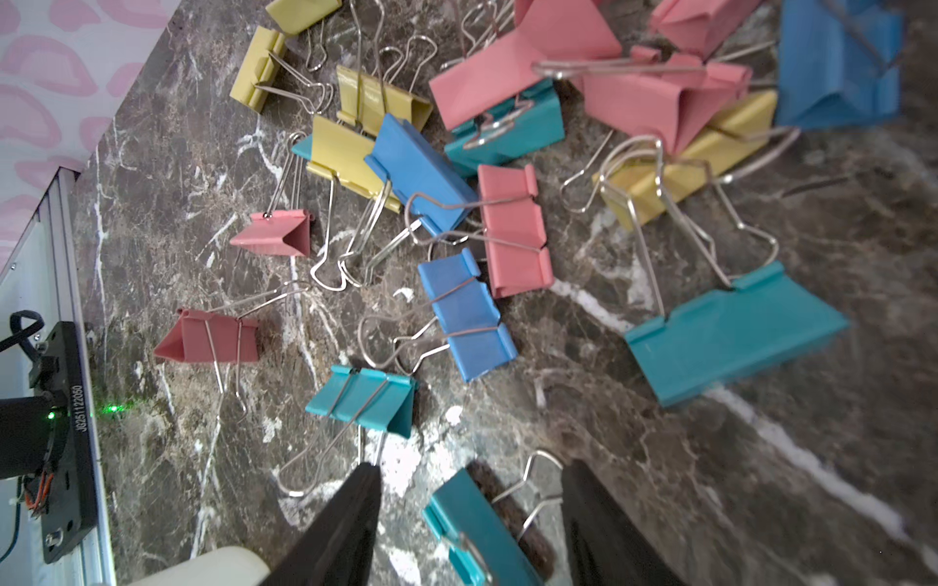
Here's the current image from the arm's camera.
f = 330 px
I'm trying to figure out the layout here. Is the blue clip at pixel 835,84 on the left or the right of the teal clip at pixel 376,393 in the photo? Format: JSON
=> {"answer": "right"}
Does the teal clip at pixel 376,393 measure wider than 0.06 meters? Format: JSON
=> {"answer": false}
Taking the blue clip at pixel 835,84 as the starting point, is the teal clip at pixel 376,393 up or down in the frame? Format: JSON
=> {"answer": "down"}
